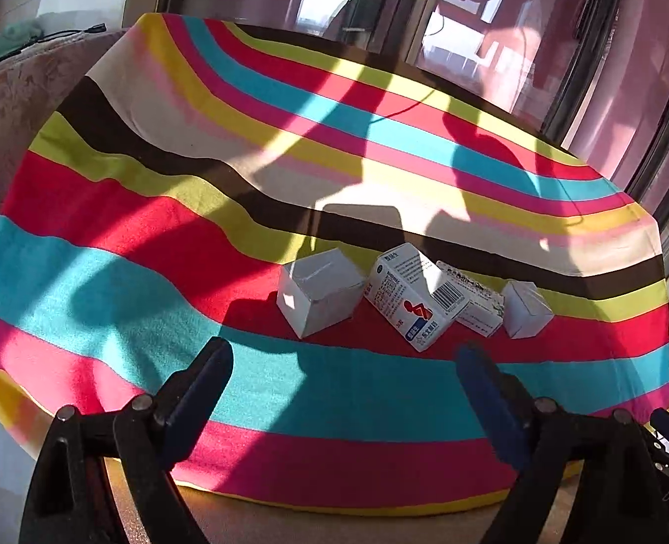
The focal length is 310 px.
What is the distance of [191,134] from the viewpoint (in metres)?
0.275

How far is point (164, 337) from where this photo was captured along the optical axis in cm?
14.4

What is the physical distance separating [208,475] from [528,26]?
3.052ft

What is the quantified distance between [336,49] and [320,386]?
524 mm

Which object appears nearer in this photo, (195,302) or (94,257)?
(94,257)

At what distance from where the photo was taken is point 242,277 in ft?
0.708

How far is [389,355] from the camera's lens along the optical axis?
0.204 meters

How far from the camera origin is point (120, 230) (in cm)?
15.1

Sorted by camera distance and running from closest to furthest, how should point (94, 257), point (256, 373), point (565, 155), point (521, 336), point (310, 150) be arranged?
point (94, 257) < point (256, 373) < point (521, 336) < point (310, 150) < point (565, 155)

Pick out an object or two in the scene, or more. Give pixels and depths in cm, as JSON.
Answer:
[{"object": "barcode", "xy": [447, 296], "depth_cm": 20.1}, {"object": "striped tablecloth", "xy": [142, 264], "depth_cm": 14.7}, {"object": "flat box", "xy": [477, 306], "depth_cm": 22.6}, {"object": "small white box", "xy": [527, 311], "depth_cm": 22.4}, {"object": "plain white box", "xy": [318, 299], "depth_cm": 17.4}]

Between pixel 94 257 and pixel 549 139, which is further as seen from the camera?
pixel 549 139

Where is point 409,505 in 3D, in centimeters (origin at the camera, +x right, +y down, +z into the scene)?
(4.1, 13.3, 13.2)

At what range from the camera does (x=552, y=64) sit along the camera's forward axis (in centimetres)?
47.9

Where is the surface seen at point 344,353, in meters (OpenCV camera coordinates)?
(0.006, 0.054, 0.197)

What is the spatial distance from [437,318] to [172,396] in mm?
161

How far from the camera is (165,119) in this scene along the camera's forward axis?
0.253 meters

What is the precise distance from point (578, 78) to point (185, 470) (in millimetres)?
927

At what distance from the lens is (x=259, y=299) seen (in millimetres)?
209
